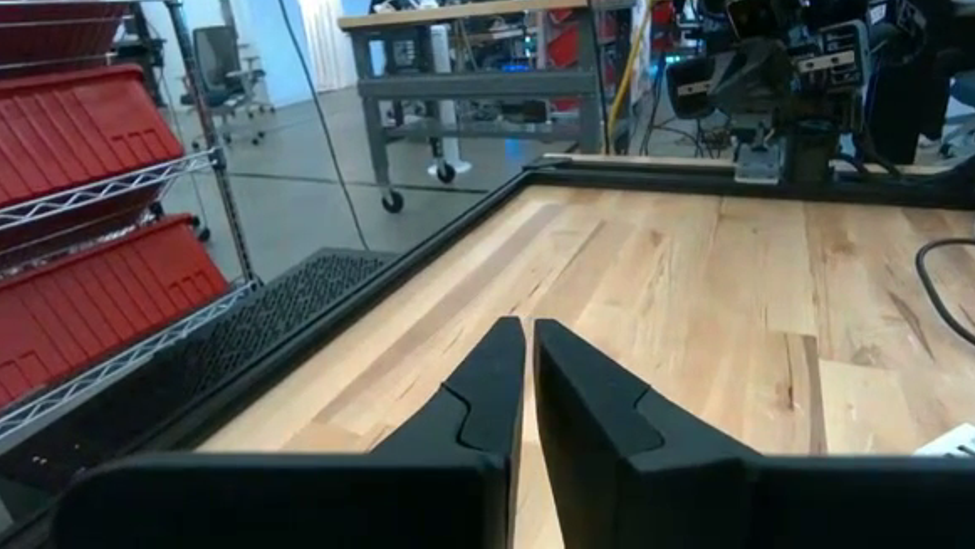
### In the wrist-mounted camera's picture, how far above or below the tool's aim does the white power strip appear (cm)? Roughly is fine.
12 cm down in the wrist view.

### In gripper-forward terms, how far away is the white power strip from the tips (cm)? Roughly is fine.
Roughly 12 cm ahead of the tips.

### left or right for the white power strip
right

